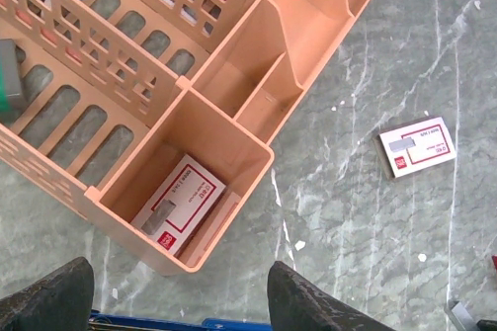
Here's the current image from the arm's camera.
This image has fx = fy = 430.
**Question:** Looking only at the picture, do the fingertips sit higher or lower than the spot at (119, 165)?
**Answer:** The fingertips are lower in the picture.

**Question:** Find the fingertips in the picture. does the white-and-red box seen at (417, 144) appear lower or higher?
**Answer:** The white-and-red box seen at (417, 144) is higher in the picture.

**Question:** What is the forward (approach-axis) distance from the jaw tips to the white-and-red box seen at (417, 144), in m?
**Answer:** 0.196 meters from the fingertips.

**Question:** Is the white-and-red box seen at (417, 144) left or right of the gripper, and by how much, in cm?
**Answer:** Roughly 19.2 centimeters to the right for the white-and-red box seen at (417, 144).

